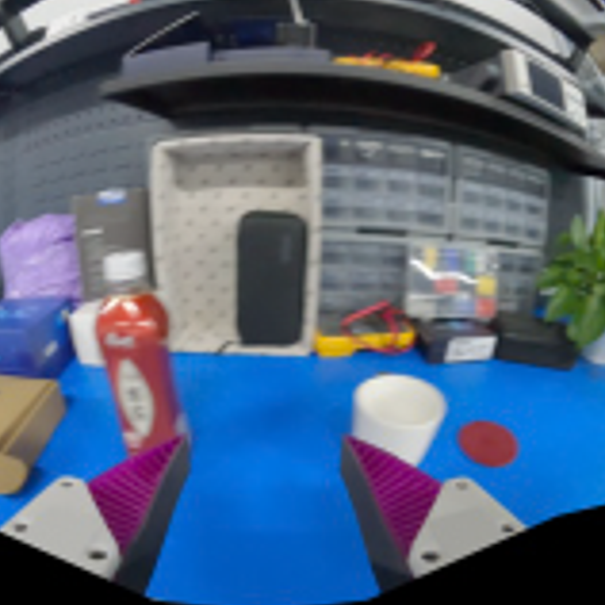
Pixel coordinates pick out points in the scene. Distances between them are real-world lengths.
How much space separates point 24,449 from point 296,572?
30.3 centimetres

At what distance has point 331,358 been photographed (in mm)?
551

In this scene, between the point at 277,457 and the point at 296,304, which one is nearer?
the point at 277,457

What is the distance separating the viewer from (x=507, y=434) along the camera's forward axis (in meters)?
0.34

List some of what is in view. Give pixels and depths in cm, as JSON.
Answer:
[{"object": "table", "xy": [273, 495], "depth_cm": 27.9}, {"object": "bottle", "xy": [135, 369], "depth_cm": 23.3}, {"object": "blue bench", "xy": [273, 457], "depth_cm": 33.1}, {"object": "purple container", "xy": [40, 254], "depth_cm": 49.5}, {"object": "cup", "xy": [396, 415], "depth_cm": 32.9}, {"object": "dark door", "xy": [269, 281], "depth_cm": 51.3}]

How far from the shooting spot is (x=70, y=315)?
0.45 meters

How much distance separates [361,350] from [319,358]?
3.18 inches

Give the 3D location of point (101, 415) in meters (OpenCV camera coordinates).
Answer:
(-0.258, 0.148, 0.361)

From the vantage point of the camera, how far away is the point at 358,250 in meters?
0.60

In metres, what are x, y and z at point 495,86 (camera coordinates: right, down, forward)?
(0.341, -0.359, 0.391)

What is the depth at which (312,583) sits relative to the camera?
0.19 metres

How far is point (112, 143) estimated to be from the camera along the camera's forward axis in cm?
64.9

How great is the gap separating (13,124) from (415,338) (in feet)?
3.96

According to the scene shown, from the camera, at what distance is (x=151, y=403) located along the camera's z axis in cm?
25.0

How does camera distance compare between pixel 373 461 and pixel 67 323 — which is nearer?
pixel 373 461

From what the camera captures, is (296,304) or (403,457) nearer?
(403,457)

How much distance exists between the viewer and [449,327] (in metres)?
0.55

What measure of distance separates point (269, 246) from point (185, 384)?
23.9cm
